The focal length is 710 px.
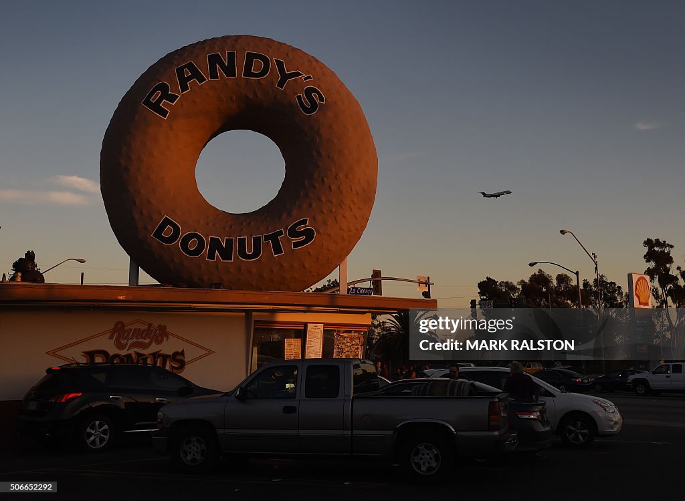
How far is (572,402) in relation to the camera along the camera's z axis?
1412cm

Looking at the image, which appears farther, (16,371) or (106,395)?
(16,371)

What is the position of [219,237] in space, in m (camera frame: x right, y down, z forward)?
(-3.14, -0.33, 18.14)

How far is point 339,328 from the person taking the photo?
2064cm

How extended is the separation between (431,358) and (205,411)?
5635cm

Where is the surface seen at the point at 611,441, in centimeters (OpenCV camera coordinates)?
(572, 407, 1505)

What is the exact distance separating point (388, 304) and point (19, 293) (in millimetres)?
9489

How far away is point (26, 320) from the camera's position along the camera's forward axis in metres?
17.4

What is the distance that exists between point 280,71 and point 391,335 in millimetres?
37951

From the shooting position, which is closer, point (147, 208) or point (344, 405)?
point (344, 405)

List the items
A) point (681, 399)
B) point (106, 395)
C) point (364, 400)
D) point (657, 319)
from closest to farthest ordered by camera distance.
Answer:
point (364, 400) < point (106, 395) < point (681, 399) < point (657, 319)

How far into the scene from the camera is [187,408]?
10953 millimetres

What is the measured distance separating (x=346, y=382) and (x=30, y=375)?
10301 mm

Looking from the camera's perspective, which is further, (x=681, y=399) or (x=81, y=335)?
(x=681, y=399)

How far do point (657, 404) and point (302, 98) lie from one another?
20.1 m

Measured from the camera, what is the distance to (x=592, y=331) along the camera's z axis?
250 ft

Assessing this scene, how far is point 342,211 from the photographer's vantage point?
18.9 m

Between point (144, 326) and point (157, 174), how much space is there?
3935 mm

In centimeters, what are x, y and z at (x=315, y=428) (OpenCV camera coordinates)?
(-39, 260, 1032)

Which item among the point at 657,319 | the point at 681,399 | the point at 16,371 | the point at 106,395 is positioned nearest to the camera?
the point at 106,395

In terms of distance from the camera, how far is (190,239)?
18.0 metres

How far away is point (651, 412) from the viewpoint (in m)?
24.1

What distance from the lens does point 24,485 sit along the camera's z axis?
9875 millimetres
